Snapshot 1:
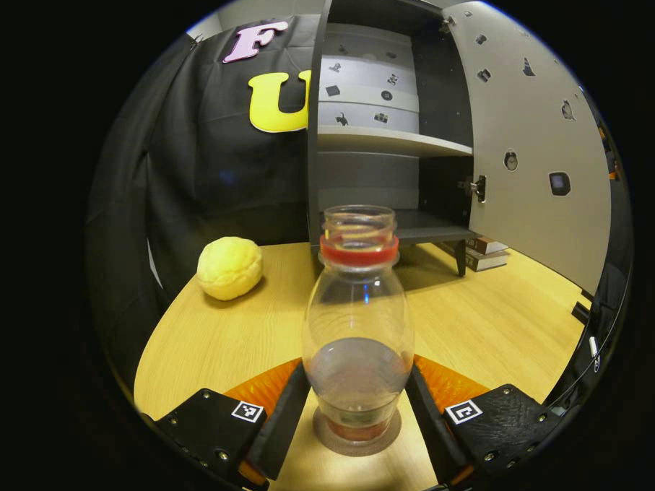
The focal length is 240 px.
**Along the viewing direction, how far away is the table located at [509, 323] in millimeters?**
310 mm

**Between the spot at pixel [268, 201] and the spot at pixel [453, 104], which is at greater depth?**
the spot at pixel [268, 201]

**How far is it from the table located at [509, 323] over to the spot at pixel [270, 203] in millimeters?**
811 mm

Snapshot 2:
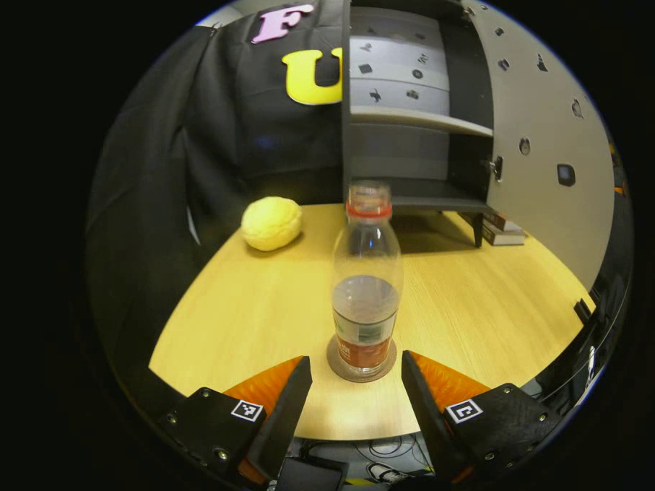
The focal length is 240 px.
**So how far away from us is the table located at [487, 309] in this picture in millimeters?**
338 mm

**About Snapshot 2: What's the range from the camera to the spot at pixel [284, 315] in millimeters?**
383 mm

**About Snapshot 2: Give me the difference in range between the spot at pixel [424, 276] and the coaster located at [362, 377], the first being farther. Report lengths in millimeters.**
193 mm

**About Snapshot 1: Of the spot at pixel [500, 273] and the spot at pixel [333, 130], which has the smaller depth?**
the spot at pixel [333, 130]

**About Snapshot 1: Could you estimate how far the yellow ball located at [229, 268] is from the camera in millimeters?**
411 mm

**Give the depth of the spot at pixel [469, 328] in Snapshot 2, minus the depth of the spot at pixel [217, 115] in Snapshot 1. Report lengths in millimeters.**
-345 mm

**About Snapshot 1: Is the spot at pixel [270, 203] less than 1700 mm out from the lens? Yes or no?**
yes

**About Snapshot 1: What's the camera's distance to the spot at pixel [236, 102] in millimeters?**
646 mm

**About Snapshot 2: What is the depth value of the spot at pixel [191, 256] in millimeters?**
1062 mm

